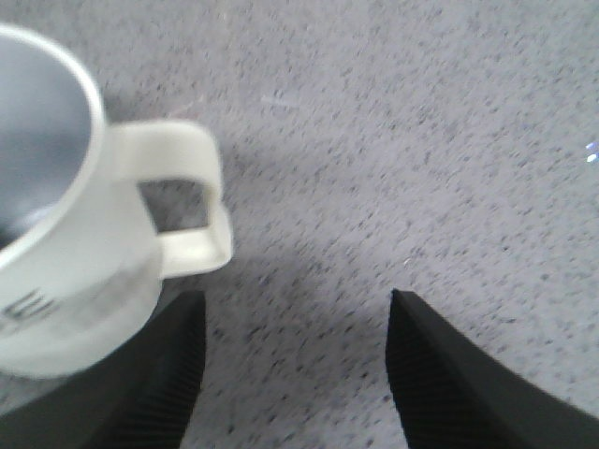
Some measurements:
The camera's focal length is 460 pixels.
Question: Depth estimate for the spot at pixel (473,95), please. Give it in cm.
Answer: Maybe 25.4 centimeters.

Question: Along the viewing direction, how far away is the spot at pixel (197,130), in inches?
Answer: It's roughly 5.2 inches from the lens.

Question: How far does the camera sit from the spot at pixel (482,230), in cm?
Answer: Approximately 21.5 centimeters.

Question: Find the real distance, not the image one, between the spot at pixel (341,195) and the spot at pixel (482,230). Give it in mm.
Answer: It comes to 67 millimeters.

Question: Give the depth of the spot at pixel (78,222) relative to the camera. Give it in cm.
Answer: It's roughly 10.8 centimeters from the lens.

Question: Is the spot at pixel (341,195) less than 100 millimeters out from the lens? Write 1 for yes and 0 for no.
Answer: 0

